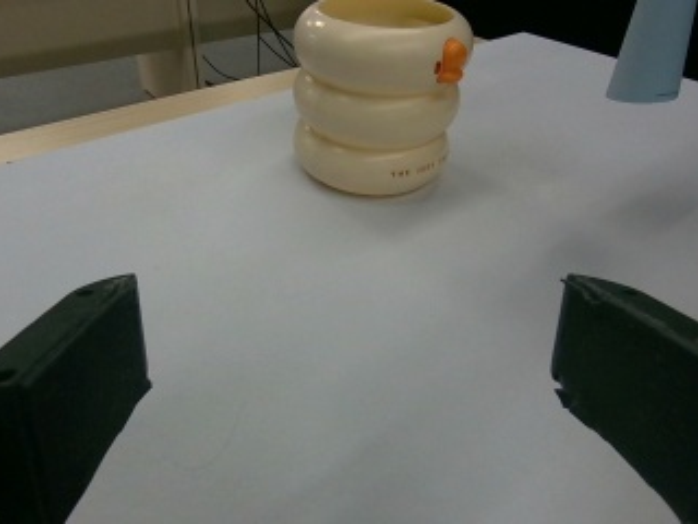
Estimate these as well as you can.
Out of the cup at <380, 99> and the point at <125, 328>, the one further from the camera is the cup at <380, 99>.
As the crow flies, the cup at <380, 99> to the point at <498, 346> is 147 mm.
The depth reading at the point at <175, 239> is 264 mm.
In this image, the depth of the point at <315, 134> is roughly 299 mm.
